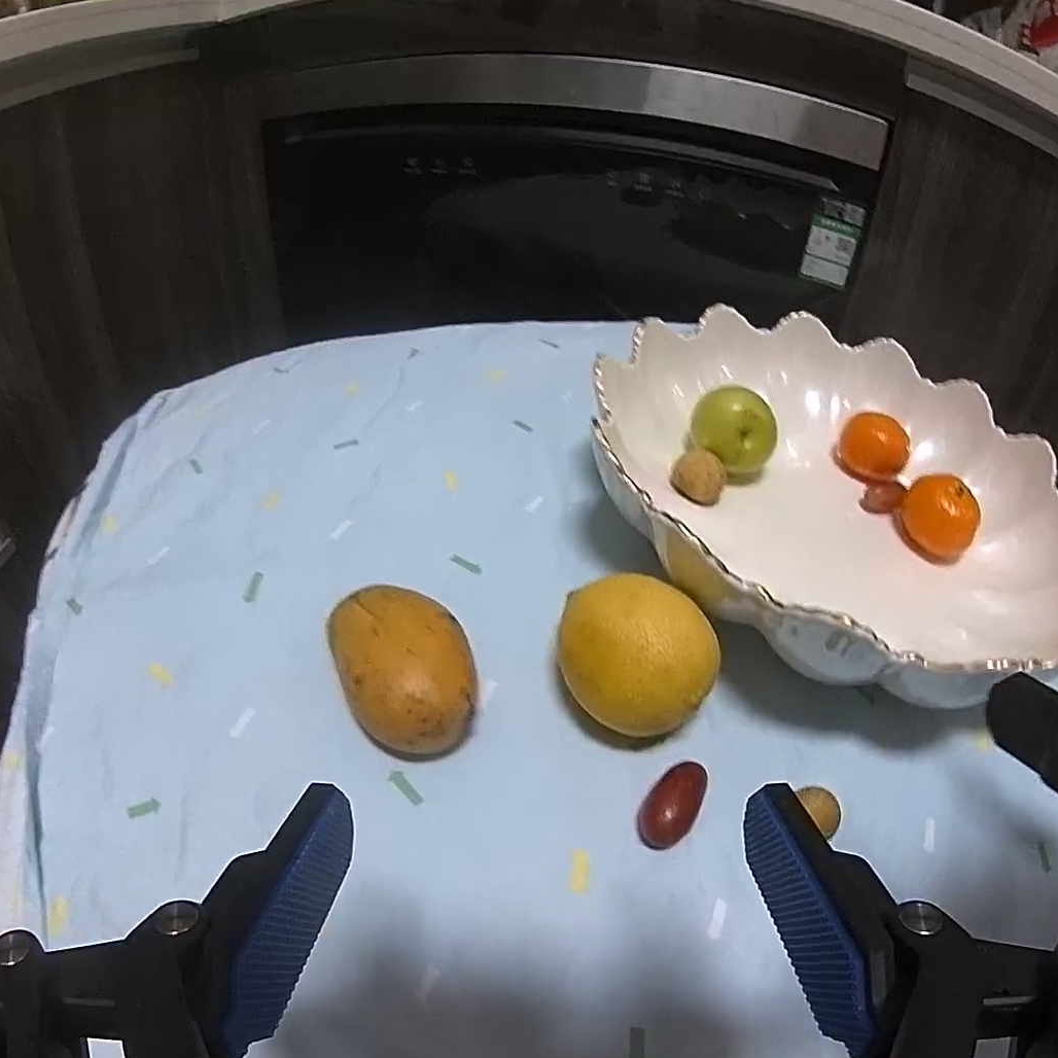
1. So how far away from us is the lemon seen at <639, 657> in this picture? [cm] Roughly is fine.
about 20cm
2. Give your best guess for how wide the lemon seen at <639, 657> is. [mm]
about 53mm
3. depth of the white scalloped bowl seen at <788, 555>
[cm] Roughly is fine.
about 29cm
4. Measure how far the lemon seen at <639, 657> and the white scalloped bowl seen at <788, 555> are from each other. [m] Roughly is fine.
about 0.13m
